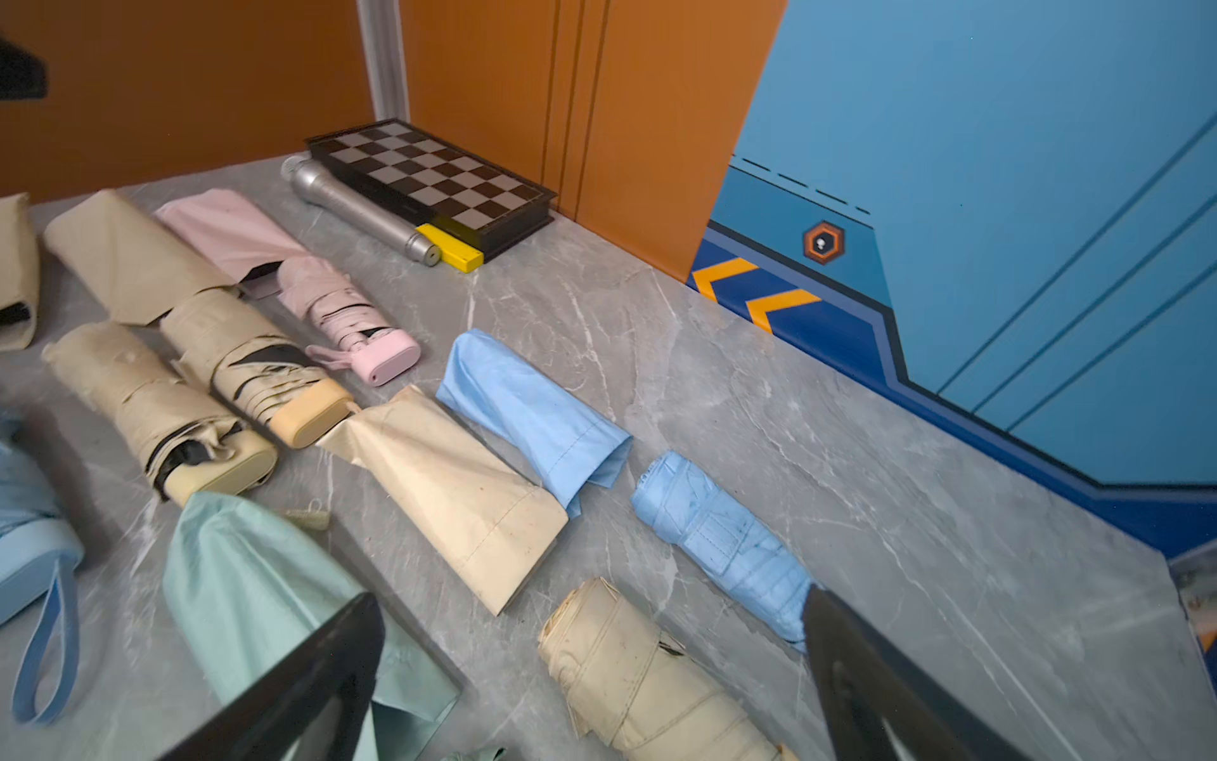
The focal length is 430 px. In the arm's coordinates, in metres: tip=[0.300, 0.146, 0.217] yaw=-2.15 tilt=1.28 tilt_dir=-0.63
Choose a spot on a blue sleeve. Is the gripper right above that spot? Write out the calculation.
Blue sleeve: at (496, 389)
Where the gripper would land: (530, 757)
Gap right in the image ≈ -0.058 m
Gap up in the image ≈ 0.212 m
Image right, in the arm's axes = (cos(yaw), sin(yaw)) = (cos(-2.15), sin(-2.15)) = (-0.547, -0.837)
Image up, in the arm's axes = (-sin(yaw), cos(yaw)) = (0.837, -0.547)
Move = gap right * image right + gap up * image up = -0.058 * (-0.547, -0.837) + 0.212 * (0.837, -0.547) = (0.209, -0.067) m
Target = tip + move = (0.300, 0.146) + (0.209, -0.067) = (0.509, 0.079) m
Length of the move = sqrt(0.209^2 + (-0.067)^2) = 0.219 m
Lined up (within 0.02 m)? 0.219 >= 0.02, so no
